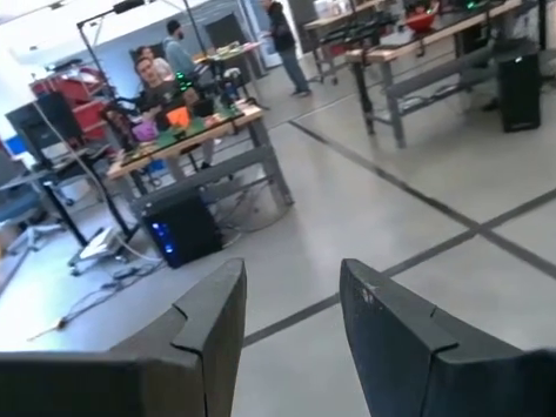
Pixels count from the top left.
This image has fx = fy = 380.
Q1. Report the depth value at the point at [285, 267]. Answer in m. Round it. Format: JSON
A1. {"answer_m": 2.55}

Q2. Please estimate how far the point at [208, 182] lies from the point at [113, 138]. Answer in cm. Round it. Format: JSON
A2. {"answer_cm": 96}

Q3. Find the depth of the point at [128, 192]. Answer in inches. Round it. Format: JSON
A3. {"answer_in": 116}

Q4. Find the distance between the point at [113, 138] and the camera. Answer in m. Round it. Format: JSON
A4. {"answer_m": 3.19}

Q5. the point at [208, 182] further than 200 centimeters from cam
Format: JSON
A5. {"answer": true}

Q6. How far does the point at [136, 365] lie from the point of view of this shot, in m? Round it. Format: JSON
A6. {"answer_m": 0.04}

